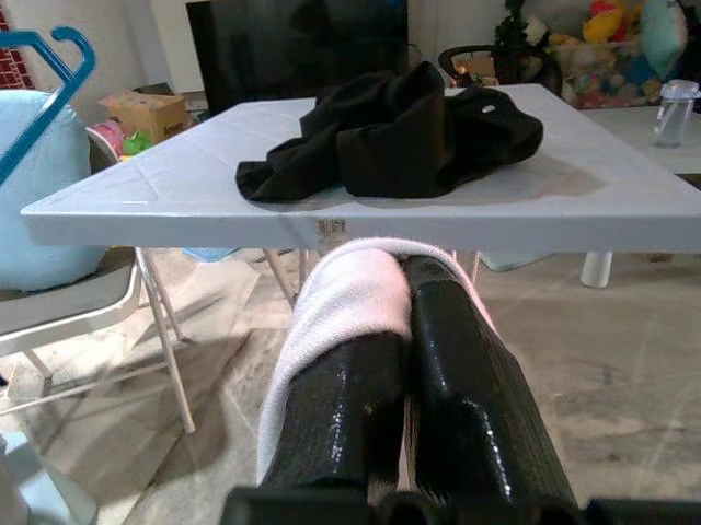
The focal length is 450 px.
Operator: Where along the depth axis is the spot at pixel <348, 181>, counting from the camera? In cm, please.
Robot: About 46.9 cm
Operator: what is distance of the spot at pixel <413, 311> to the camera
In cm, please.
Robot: About 7.3 cm
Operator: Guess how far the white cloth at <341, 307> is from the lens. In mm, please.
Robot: About 69 mm
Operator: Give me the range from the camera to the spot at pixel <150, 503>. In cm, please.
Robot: About 95.6 cm
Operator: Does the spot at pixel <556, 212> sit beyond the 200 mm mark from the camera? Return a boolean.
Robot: True
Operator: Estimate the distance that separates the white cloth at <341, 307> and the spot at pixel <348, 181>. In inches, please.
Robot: About 16.1 in
